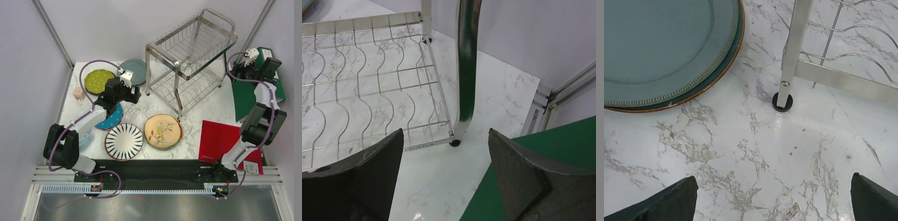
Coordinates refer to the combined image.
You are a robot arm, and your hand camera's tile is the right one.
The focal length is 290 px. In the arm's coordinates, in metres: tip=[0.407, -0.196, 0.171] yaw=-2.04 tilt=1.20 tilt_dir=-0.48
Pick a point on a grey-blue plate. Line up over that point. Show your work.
Grey-blue plate: pixel (634, 33)
Spot straight below the gripper: (770, 212)
Gap right in the picture ≈ -0.152 m
Gap up in the picture ≈ 0.192 m
Picture right, in the arm's axes = (cos(yaw), sin(yaw)) = (cos(-2.04), sin(-2.04)) = (-0.452, -0.892)
Picture up, in the arm's axes = (-sin(yaw), cos(yaw)) = (0.892, -0.452)
Move = gap right × picture right + gap up × picture up = -0.152 × (-0.452, -0.892) + 0.192 × (0.892, -0.452) = (0.240, 0.049) m
New position = tip + move = (0.407, -0.196) + (0.240, 0.049) = (0.647, -0.147) m
Distance to move = √(0.240² + 0.049²) = 0.245 m
Lined up already (within 0.02 m)? 0.245 ≥ 0.02, so no
